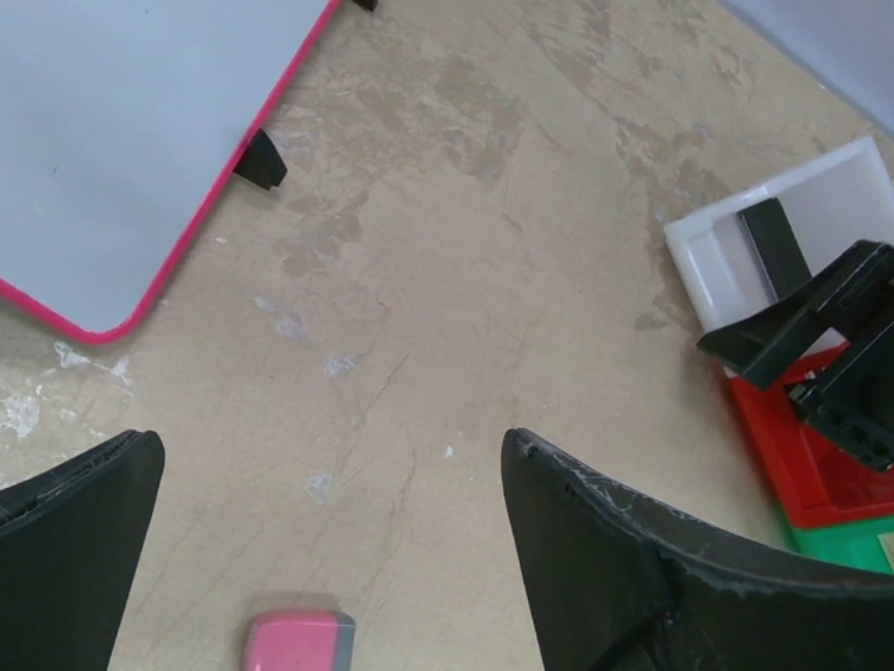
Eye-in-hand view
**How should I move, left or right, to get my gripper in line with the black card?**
Right.

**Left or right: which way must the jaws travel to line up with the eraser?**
Left.

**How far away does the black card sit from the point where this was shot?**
441 mm.

